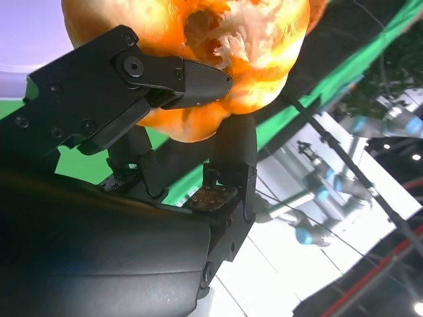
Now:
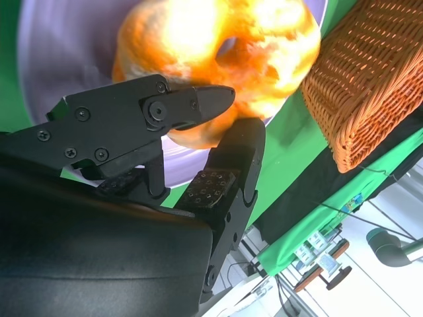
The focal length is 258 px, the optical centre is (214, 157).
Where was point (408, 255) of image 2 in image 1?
[271, 214]
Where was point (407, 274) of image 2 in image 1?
[273, 231]
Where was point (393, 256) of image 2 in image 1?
[261, 214]
